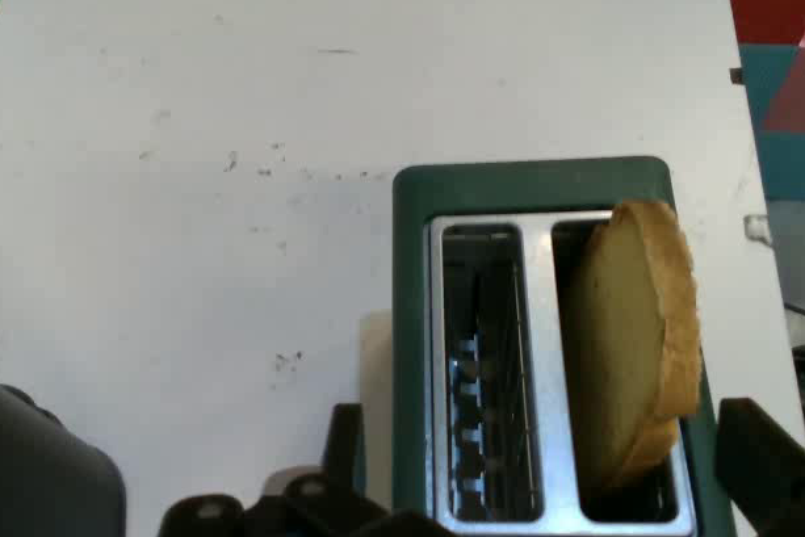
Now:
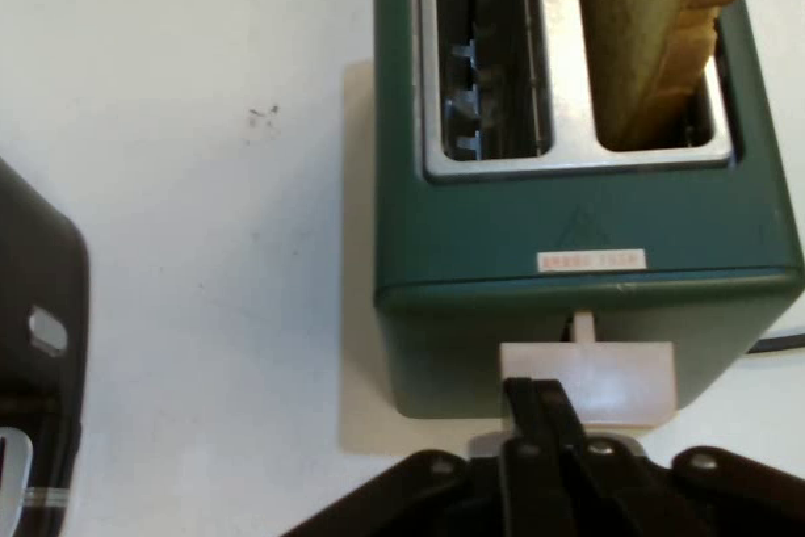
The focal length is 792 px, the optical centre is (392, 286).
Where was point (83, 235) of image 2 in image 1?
[119, 470]
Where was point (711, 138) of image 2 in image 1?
[676, 515]
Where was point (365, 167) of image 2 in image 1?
[379, 414]
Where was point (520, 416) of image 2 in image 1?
out of view
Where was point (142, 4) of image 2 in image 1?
[185, 246]
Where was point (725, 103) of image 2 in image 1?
[688, 477]
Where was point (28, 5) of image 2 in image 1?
[82, 241]
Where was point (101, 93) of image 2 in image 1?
[145, 331]
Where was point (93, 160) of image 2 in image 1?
[134, 396]
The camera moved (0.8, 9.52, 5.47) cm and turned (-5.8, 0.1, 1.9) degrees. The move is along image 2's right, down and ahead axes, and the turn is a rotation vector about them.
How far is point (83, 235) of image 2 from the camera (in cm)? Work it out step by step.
Same point in image 1: (119, 470)
Lens distortion: small
With the camera's turn undone = (119, 470) rotated by (5.8, -0.1, -1.9) degrees = (127, 396)
Disparity in y = 396 - 235 = 161 px
Pixels from centre = 396 - 286 = 110 px
Depth = (focal length × move down - pixels from centre × move ahead) / disparity = (792 × 9.52 - 110 × 5.47) / 161 = (7539.84 - 601.7) / 161 = 6938.14 / 161 = 43.1 cm
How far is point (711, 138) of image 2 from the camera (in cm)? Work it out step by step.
Same point in image 1: (676, 515)
Lens distortion: small
With the camera's turn undone = (676, 515) rotated by (5.8, -0.1, -1.9) degrees = (674, 421)
Disparity in y = 421 - 138 = 283 px
Pixels from centre = 421 - 286 = 135 px
Depth = (focal length × move down - pixels from centre × move ahead) / disparity = (792 × 9.52 - 135 × 5.47) / 283 = (7539.84 - 738.45) / 283 = 6801.39 / 283 = 24.0 cm
